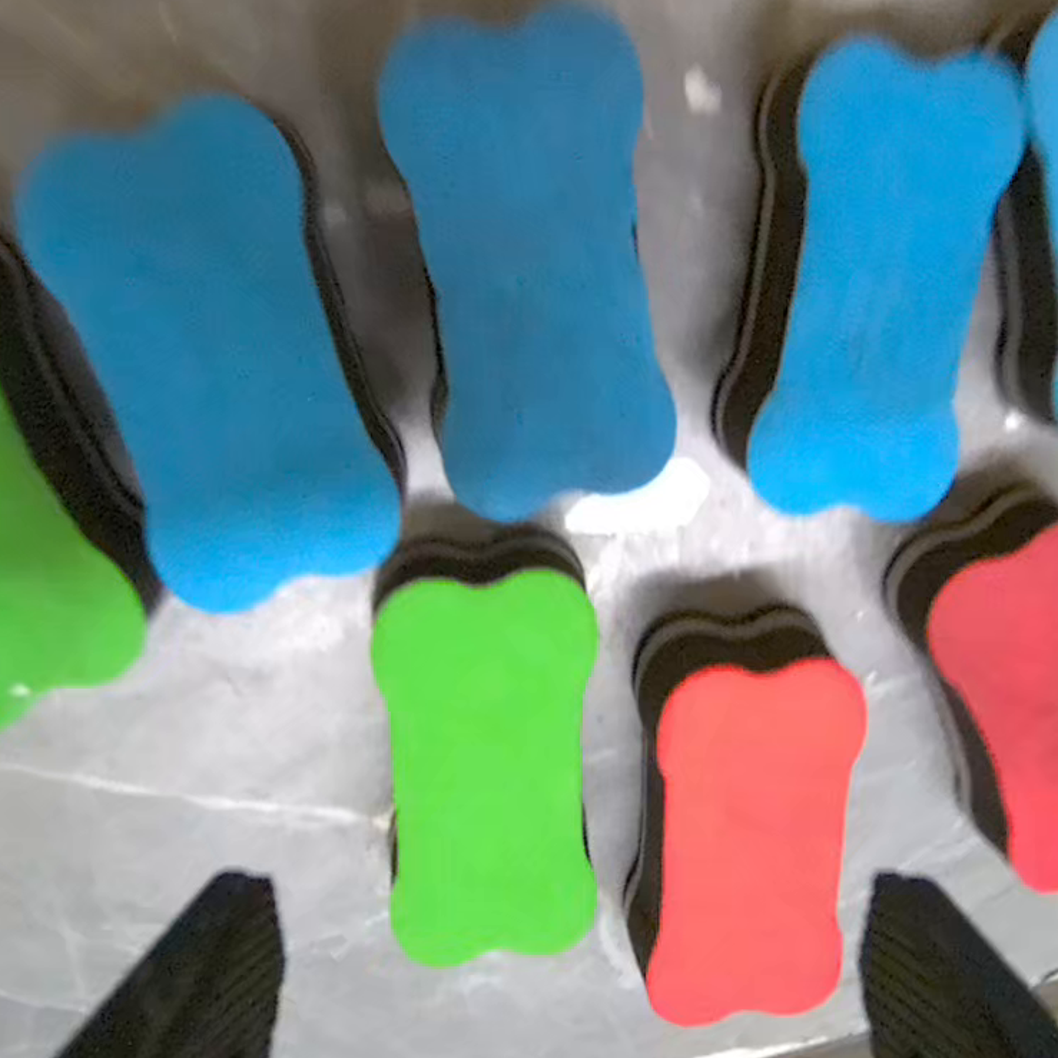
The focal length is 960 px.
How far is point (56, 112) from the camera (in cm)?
14.9
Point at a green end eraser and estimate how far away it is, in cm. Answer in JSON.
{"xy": [486, 619], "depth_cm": 16.0}
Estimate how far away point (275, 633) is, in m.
0.175
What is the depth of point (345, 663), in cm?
17.8
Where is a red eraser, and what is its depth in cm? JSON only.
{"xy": [1011, 589], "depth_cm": 17.3}
